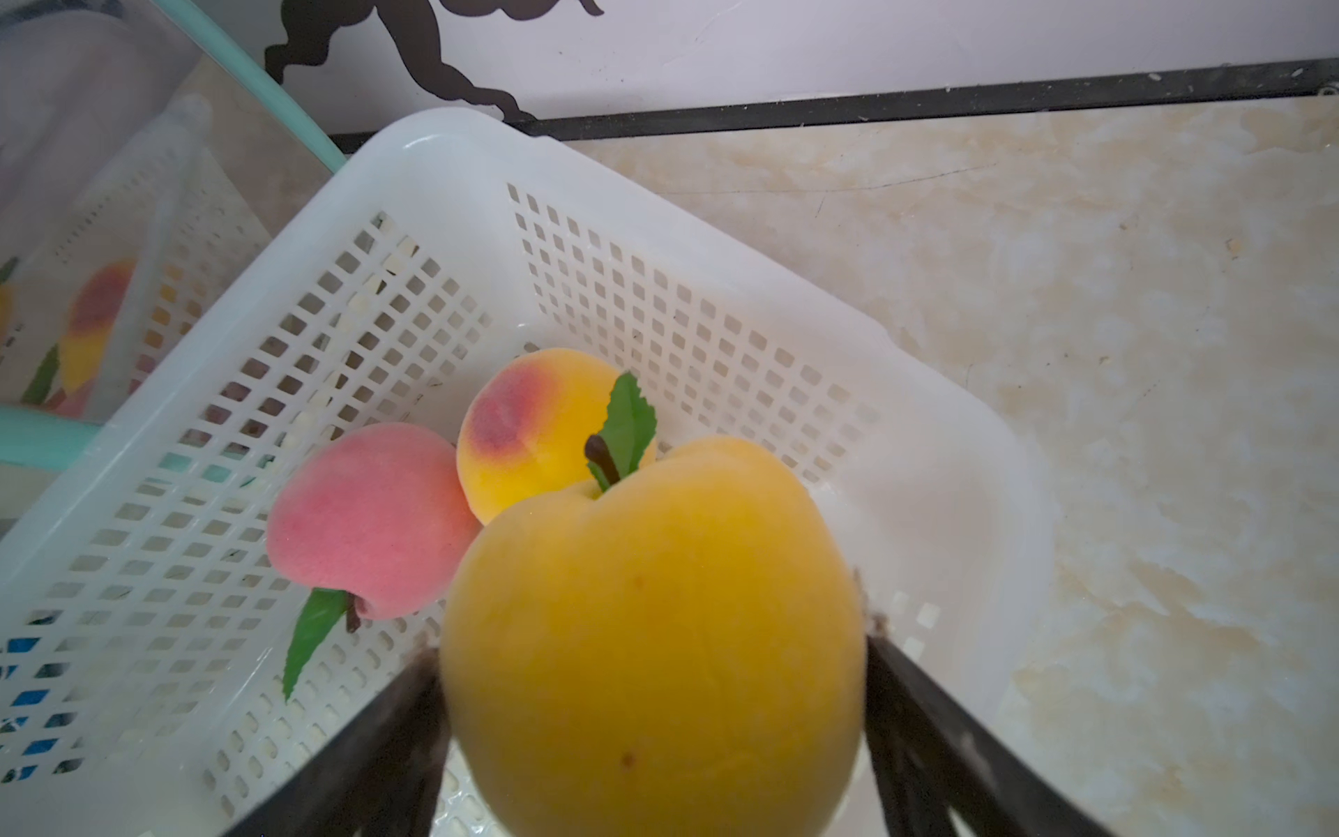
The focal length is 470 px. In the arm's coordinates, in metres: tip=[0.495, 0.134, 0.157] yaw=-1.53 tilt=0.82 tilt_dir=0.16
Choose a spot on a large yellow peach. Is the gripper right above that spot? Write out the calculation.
Large yellow peach: pixel (652, 579)
Spot straight below the gripper: (657, 671)
Offset right in the image ≈ 0.002 m
Offset up in the image ≈ 0.016 m
Image right, in the arm's axes = (cos(yaw), sin(yaw)) = (cos(-1.53), sin(-1.53)) = (0.041, -0.999)
Image up, in the arm's axes = (-sin(yaw), cos(yaw)) = (0.999, 0.041)
Move = offset right × image right + offset up × image up = 0.002 × (0.041, -0.999) + 0.016 × (0.999, 0.041) = (0.016, -0.001) m
New position = tip + move = (0.495, 0.134) + (0.016, -0.001) = (0.511, 0.133) m
Distance to move = √(0.016² + (-0.001)²) = 0.016 m
Lined up (within 0.02 m)? 0.016 < 0.02, so yes
